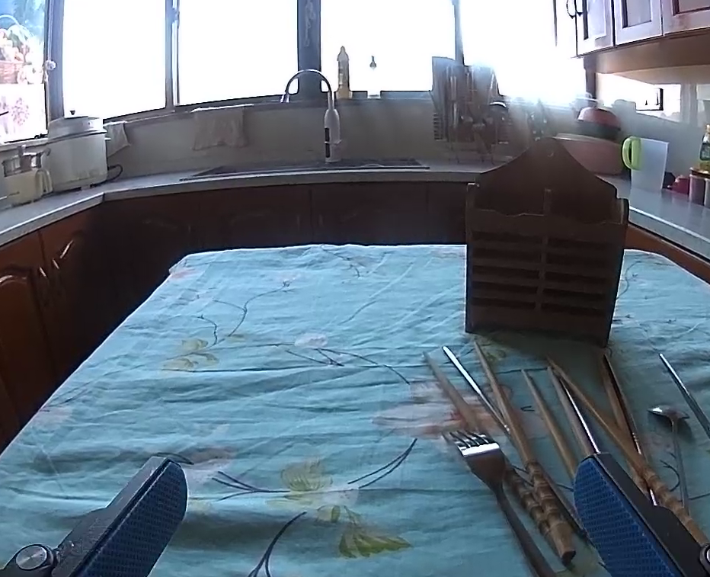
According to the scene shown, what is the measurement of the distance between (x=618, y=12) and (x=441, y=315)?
1357 mm

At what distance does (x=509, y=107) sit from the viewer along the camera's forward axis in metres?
1.64

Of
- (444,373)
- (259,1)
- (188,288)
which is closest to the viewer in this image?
(444,373)

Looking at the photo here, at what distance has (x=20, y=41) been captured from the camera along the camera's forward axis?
1.54 m

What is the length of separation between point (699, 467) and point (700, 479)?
1.2 centimetres

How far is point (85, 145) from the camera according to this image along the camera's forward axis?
5.185ft

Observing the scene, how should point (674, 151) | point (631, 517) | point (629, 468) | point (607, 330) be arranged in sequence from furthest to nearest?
1. point (674, 151)
2. point (607, 330)
3. point (629, 468)
4. point (631, 517)

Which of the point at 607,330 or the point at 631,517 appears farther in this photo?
the point at 607,330

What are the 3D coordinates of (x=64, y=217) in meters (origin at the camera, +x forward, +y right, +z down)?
(1.171, -0.845, -0.219)

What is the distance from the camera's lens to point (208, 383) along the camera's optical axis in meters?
0.34

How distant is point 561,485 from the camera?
230 millimetres

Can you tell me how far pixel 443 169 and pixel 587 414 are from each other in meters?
1.19

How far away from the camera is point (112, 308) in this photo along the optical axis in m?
1.47

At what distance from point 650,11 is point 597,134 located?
657mm

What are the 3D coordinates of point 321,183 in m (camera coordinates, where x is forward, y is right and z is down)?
(1.366, -0.099, -0.311)

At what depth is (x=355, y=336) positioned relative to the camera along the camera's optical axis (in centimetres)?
42.5

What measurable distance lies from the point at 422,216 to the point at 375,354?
1.05 metres

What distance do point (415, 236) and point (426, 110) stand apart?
662 millimetres

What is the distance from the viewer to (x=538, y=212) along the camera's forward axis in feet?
1.39

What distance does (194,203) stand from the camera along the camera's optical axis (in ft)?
4.54

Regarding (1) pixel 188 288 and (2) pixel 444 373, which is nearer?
(2) pixel 444 373

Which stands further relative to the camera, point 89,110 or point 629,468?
point 89,110

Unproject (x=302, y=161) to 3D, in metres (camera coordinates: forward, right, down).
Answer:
(1.827, -0.210, -0.506)
